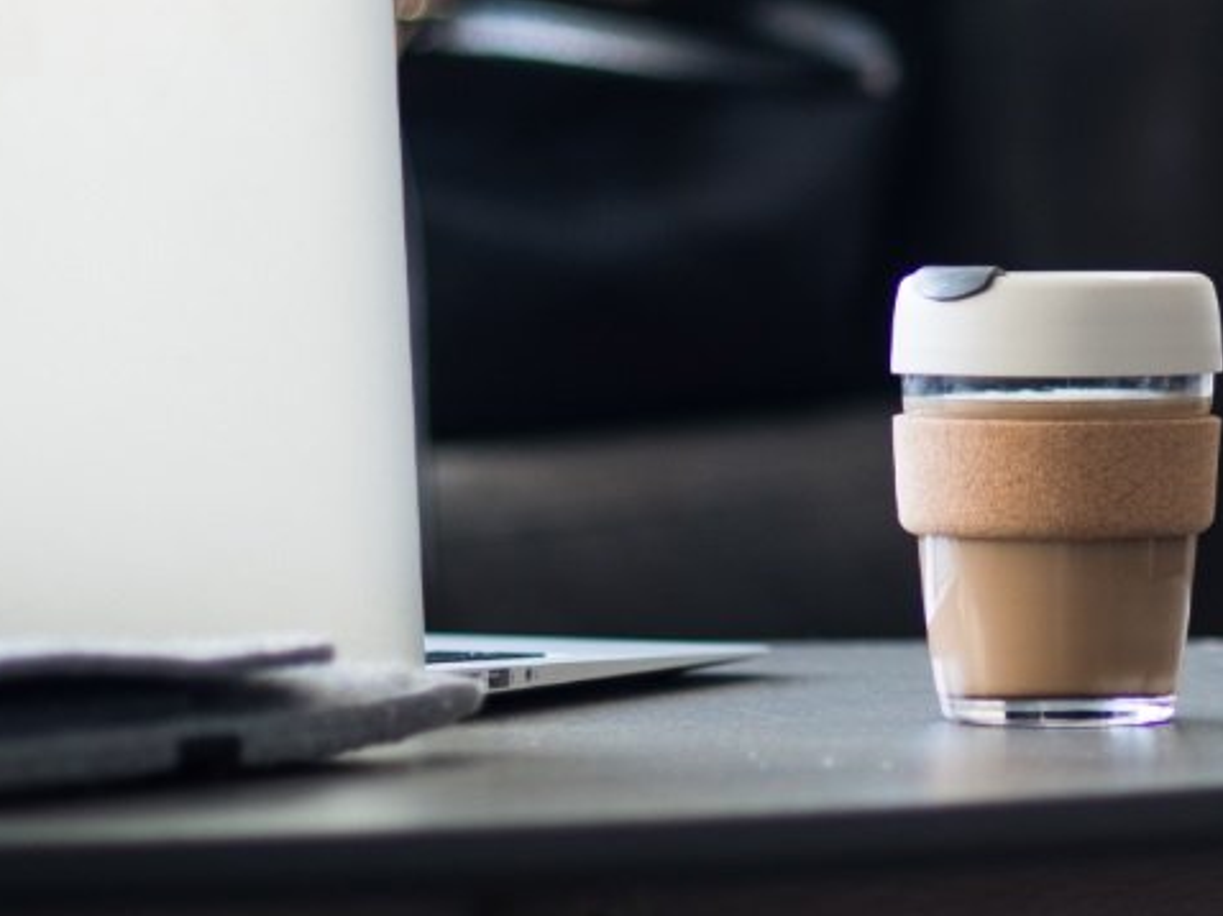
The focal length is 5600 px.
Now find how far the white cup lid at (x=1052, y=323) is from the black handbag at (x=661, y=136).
Roughly 0.9m.
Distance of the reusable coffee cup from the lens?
Roughly 1.4m.
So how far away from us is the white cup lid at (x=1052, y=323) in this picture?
1.4m from the camera.
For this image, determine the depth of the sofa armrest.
Depth: 2.4m.
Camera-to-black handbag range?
2.3m from the camera.
